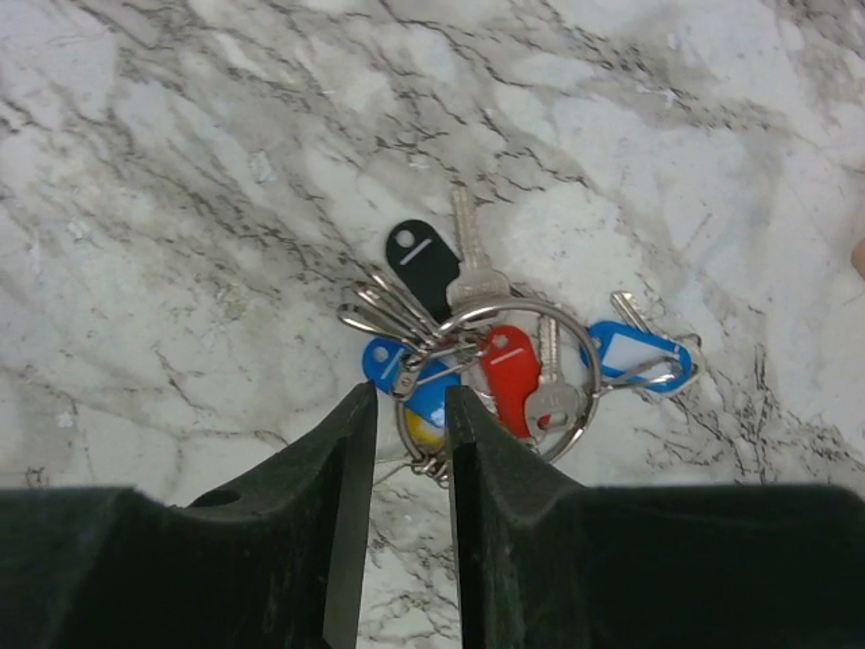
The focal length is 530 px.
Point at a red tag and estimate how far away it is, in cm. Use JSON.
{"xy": [511, 368], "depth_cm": 21.4}
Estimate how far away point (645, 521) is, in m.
0.033
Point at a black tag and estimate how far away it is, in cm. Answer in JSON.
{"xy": [422, 260], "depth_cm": 19.9}
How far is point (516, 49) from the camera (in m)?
0.188
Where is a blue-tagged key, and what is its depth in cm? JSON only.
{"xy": [626, 348], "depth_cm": 21.7}
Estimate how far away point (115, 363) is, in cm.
19.8
